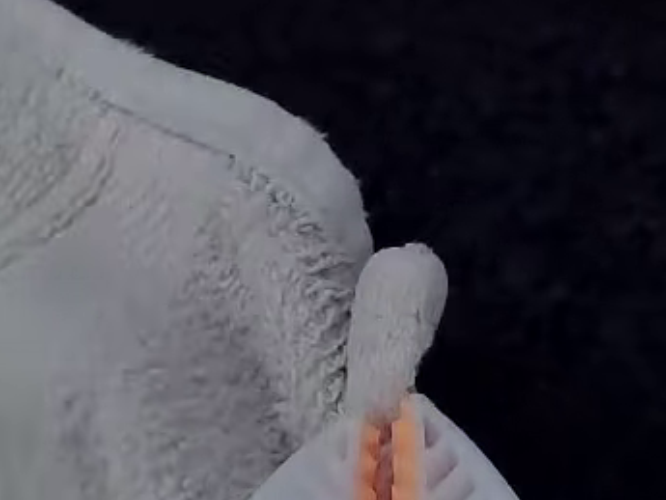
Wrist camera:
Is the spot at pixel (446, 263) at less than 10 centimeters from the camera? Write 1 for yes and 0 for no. 0
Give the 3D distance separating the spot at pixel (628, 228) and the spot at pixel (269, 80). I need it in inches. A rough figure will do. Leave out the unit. 2
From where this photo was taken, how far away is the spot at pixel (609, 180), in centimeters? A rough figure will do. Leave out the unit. 13
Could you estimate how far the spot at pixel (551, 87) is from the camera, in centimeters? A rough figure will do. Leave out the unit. 14
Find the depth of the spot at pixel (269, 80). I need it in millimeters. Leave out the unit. 154
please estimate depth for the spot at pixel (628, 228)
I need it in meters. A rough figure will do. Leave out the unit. 0.13
